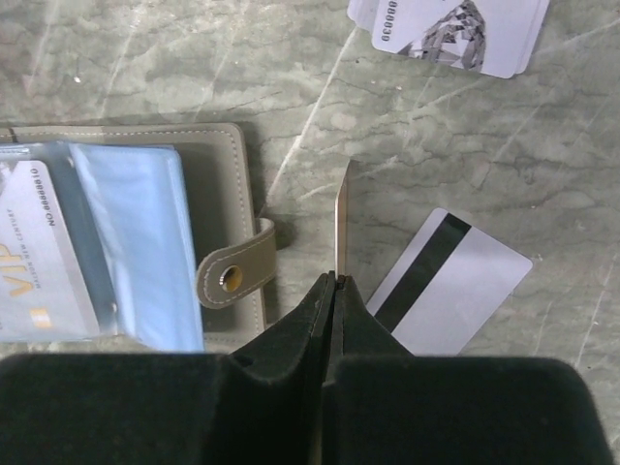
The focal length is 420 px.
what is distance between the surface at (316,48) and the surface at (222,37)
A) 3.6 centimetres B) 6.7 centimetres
A
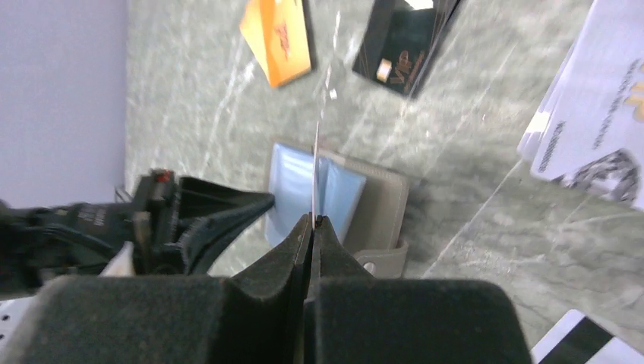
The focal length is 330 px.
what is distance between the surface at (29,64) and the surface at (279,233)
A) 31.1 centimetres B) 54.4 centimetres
B
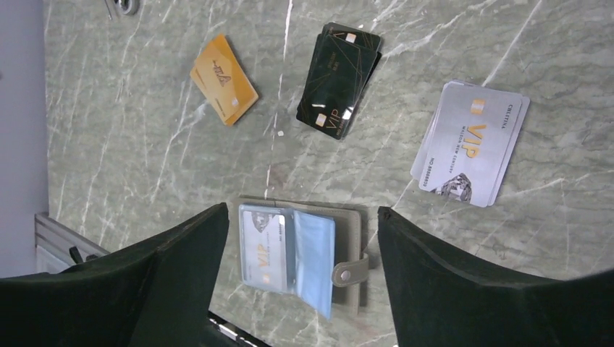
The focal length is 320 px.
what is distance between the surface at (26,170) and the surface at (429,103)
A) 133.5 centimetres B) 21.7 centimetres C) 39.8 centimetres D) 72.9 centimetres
D
